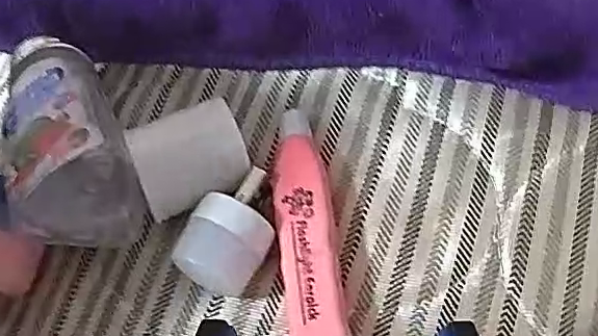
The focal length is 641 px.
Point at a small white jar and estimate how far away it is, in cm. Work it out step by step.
Position in the image: (223, 240)
Edges: (196, 285), (249, 206)
Apparent span = sqrt((249 - 196)^2 + (285 - 206)^2) = 95 px
True span: about 2.6 cm
Depth = focal length * true span / apparent span = 641 * 2.6 / 95 = 17.5 cm
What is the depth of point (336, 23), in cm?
19.1
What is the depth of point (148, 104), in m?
0.219
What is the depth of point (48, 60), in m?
0.191
